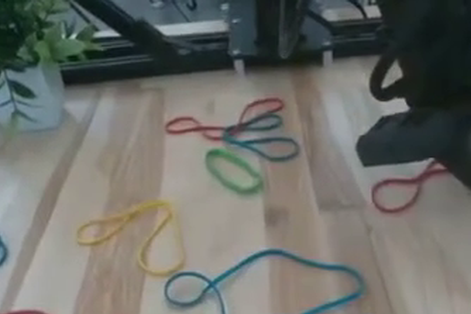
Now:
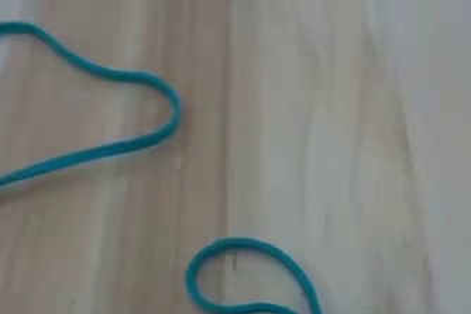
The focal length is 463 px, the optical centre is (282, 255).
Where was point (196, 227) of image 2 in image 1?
out of view
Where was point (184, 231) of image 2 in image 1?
out of view
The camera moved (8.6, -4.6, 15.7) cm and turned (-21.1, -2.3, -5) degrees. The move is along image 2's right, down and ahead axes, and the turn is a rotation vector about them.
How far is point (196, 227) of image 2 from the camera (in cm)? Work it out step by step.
Same point in image 1: out of view, so can't triangulate
Estimated depth ≈ 10.7 cm
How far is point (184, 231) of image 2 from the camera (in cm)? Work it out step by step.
Same point in image 1: out of view, so can't triangulate
Estimated depth ≈ 10.7 cm
